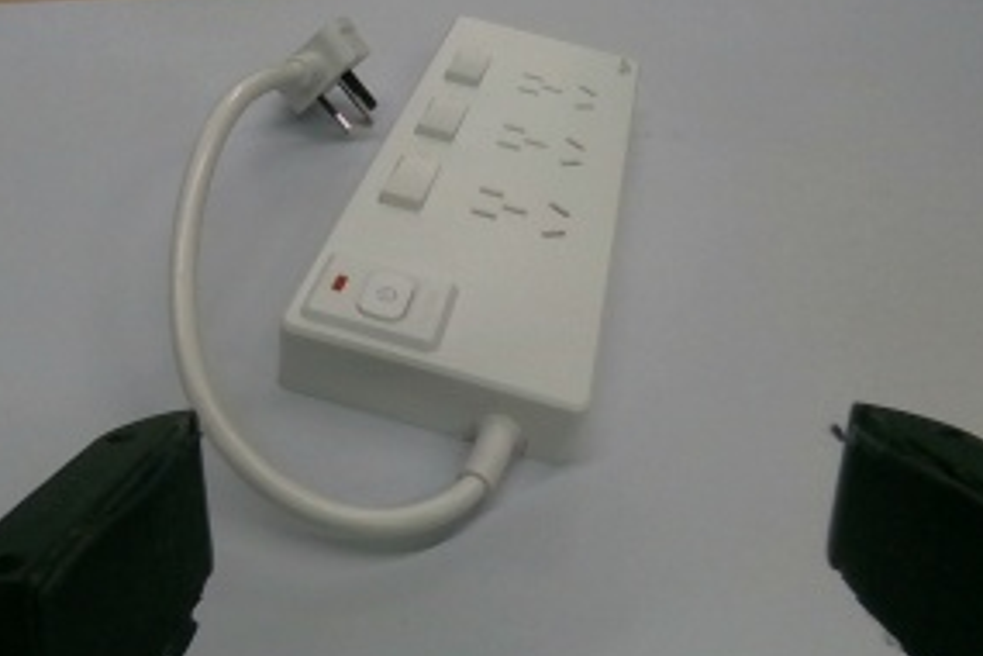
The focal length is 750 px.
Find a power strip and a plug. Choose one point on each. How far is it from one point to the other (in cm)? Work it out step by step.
Power strip: pixel (439, 326), depth ≈ 20.4 cm
Plug: pixel (332, 50), depth ≈ 27.8 cm
Gap across the image ≈ 11.8 cm
Depth gap = 27.8 - 20.4 = 7.4 cm
Distance = √(gap across the image² + depth gap²) = √(11.8² + 7.4²) = 13.9 cm
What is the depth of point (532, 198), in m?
0.252
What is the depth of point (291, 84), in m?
0.256
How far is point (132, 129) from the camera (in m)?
0.287
